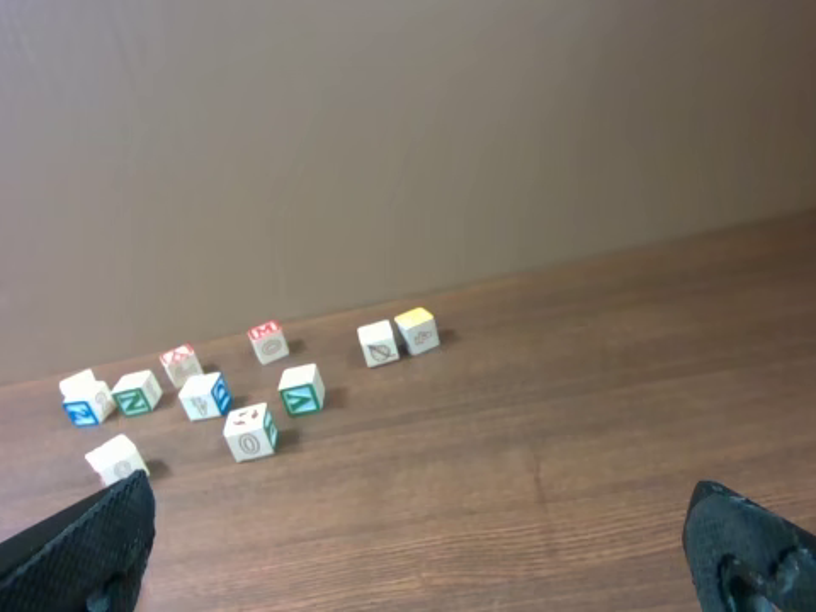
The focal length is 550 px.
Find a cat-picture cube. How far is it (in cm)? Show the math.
Pixel: (204, 393)
Endpoints: (182, 403), (226, 389)
Apparent size = sqrt((226 - 182)**2 + (403 - 389)**2) = 46 px
Physical size ~ 3.9 cm
Distance from the camera = focal length * physical size / apparent size = 550 * 3.9 / 46 = 46.6 cm
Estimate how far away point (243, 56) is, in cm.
52.2
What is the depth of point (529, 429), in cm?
38.9
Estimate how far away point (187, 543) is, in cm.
35.9
